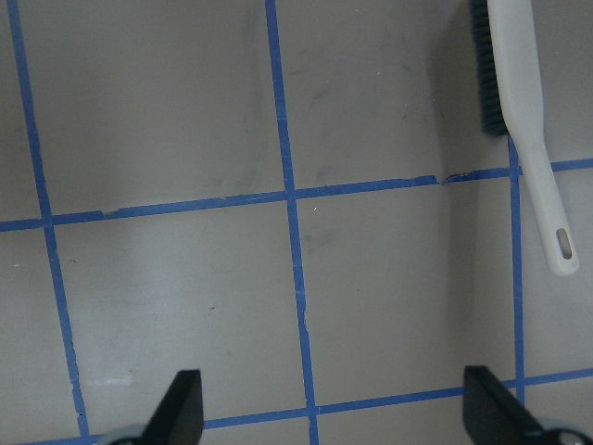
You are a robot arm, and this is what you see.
- Is the brush handle at (511, 16) within a radius of 19 inches around the gripper fingertips? Reply YES or NO.
- YES.
